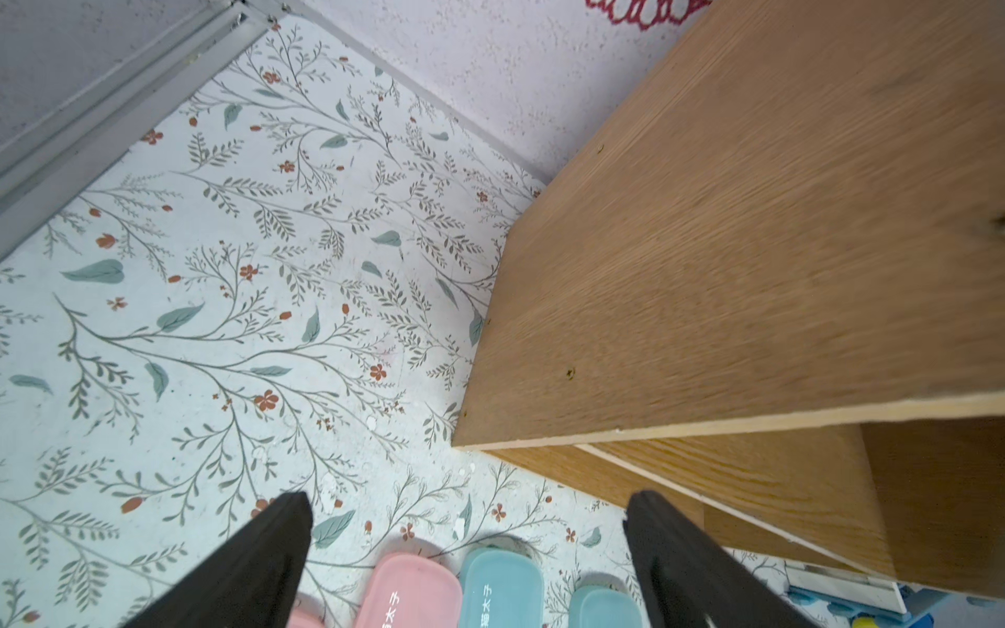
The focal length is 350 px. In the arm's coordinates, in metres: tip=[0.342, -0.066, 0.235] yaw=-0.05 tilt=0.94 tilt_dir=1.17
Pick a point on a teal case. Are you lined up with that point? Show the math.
Teal case: pixel (501, 587)
Spot straight below the gripper: (362, 482)
Offset right in the image: about 0.115 m
Offset up in the image: about -0.074 m
Image right, in the arm's axes = (cos(yaw), sin(yaw)) = (cos(-0.05), sin(-0.05)) = (0.999, -0.050)
Image up, in the arm's axes = (-sin(yaw), cos(yaw)) = (0.050, 0.999)
Move = offset right * image right + offset up * image up = 0.115 * (0.999, -0.050) + (-0.074) * (0.050, 0.999) = (0.111, -0.080) m
New position = tip + move = (0.342, -0.066) + (0.111, -0.080) = (0.453, -0.146) m
Length of the move = sqrt(0.111^2 + (-0.080)^2) = 0.137 m
Lined up (within 0.02 m)? 0.137 >= 0.02, so no
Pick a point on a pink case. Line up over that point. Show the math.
Pink case: pixel (414, 592)
Spot straight below the gripper: (362, 482)
Offset right in the image: about 0.044 m
Offset up in the image: about -0.070 m
Image right, in the arm's axes = (cos(yaw), sin(yaw)) = (cos(-0.05), sin(-0.05)) = (0.999, -0.050)
Image up, in the arm's axes = (-sin(yaw), cos(yaw)) = (0.050, 0.999)
Move = offset right * image right + offset up * image up = 0.044 * (0.999, -0.050) + (-0.070) * (0.050, 0.999) = (0.040, -0.072) m
New position = tip + move = (0.342, -0.066) + (0.040, -0.072) = (0.382, -0.138) m
Length of the move = sqrt(0.040^2 + (-0.072)^2) = 0.082 m
Lined up to begin with (within 0.02 m)? 0.082 >= 0.02, so no
